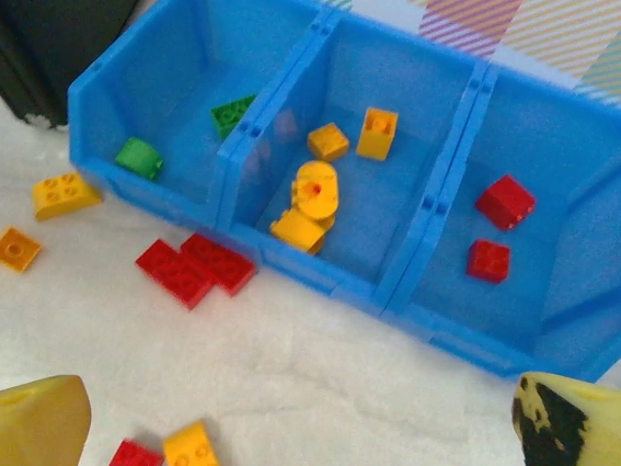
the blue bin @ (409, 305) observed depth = 33.3 cm
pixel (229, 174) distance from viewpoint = 33.1 cm
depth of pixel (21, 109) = 41.8 cm
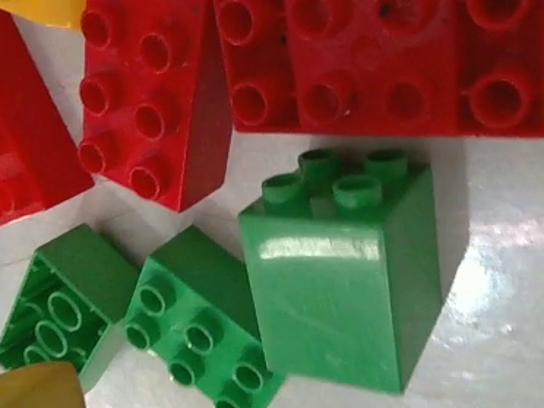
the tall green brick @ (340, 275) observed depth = 11.0 cm
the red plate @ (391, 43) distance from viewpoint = 9.9 cm
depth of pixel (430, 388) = 14.8 cm
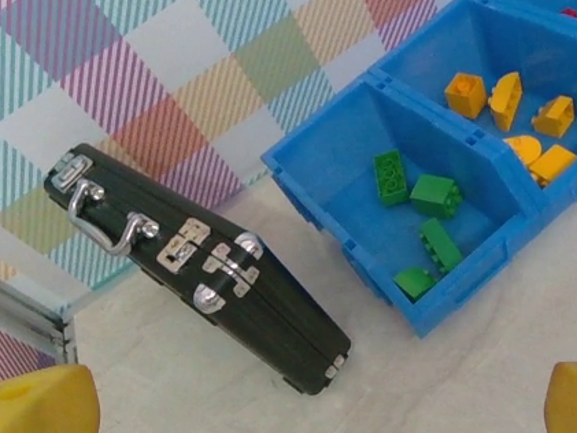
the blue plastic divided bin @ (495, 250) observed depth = 46.6 cm
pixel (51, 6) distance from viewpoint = 53.7 cm
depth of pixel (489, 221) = 53.8 cm
